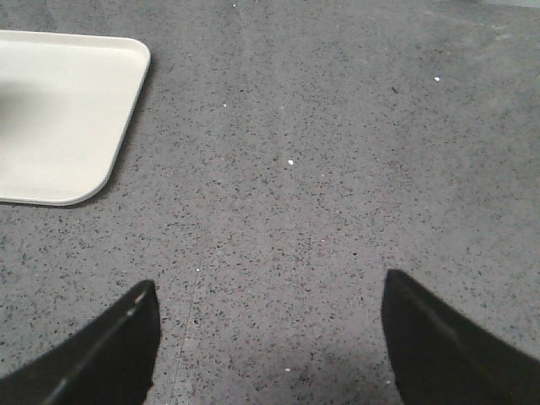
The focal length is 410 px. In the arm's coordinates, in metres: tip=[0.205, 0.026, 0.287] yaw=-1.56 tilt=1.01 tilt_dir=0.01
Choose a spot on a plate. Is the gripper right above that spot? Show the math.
Plate: at (60, 117)
Where the gripper would land: below the picture
Offset right in the picture ≈ -0.206 m
Offset up in the picture ≈ 0.259 m
Picture right, in the arm's axes = (cos(yaw), sin(yaw)) = (cos(-1.56), sin(-1.56)) = (0.011, -1.000)
Picture up, in the arm's axes = (-sin(yaw), cos(yaw)) = (1.000, 0.011)
Move = offset right * picture right + offset up * picture up = -0.206 * (0.011, -1.000) + 0.259 * (1.000, 0.011) = (0.257, 0.209) m
Target = tip + move = (0.205, 0.026) + (0.257, 0.209) = (0.462, 0.235) m
Distance to move = sqrt(0.257^2 + 0.209^2) = 0.331 m
Lined up (within 0.02 m)? 0.331 >= 0.02, so no
